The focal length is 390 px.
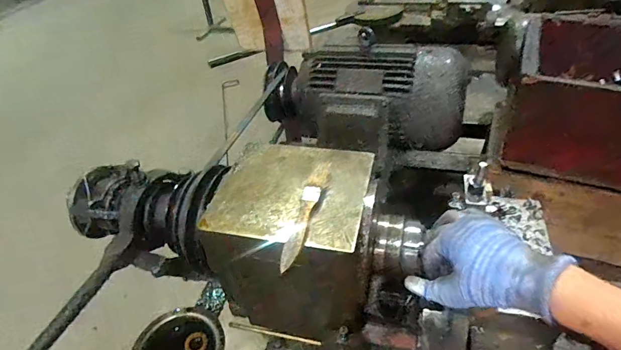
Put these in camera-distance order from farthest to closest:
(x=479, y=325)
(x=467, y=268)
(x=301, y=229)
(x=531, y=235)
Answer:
(x=531, y=235) → (x=479, y=325) → (x=301, y=229) → (x=467, y=268)

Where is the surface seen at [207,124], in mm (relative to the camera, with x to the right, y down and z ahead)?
(-434, -212, 1625)

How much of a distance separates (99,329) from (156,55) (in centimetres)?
108.4

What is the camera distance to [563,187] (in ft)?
2.005

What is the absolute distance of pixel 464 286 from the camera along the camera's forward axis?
350mm

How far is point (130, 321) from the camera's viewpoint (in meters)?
1.613

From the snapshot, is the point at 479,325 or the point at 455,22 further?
the point at 455,22

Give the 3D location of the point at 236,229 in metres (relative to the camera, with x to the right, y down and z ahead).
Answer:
(-0.080, 0.058, 0.416)

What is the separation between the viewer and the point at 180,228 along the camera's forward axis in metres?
0.472

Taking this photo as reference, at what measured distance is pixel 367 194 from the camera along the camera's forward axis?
17.04 inches

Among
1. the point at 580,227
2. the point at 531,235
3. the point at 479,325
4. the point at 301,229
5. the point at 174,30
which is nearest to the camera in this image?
the point at 301,229

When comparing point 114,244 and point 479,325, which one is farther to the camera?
point 114,244

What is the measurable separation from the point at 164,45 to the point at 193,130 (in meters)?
0.362

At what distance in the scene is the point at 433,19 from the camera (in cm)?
118.8

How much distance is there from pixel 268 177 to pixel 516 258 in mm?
275

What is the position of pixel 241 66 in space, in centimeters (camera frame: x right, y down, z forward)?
(-28.0, -44.4, 157.9)

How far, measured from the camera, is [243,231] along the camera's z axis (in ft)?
1.347

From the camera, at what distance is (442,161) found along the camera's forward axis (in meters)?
0.875

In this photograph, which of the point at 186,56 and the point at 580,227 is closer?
the point at 580,227

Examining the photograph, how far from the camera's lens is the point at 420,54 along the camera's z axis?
0.684m

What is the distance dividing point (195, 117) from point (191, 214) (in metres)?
1.239

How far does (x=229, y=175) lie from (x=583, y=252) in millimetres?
620

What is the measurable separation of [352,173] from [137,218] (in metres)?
0.282
